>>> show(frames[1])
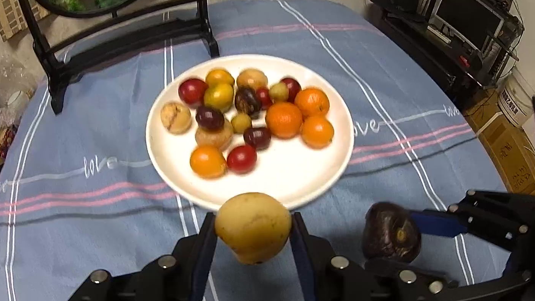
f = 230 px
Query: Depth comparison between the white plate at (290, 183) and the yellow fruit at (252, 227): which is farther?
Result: The white plate
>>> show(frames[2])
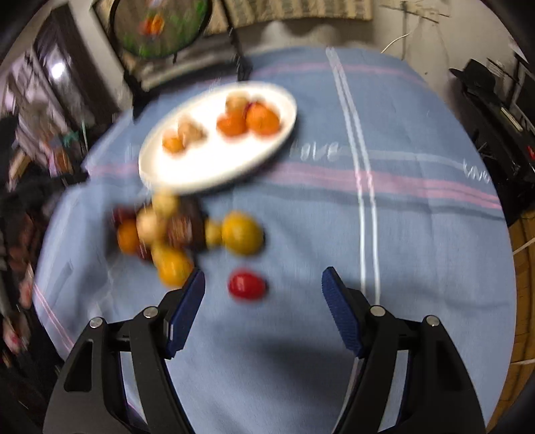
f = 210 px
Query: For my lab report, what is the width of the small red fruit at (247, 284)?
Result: Approx. 0.034 m
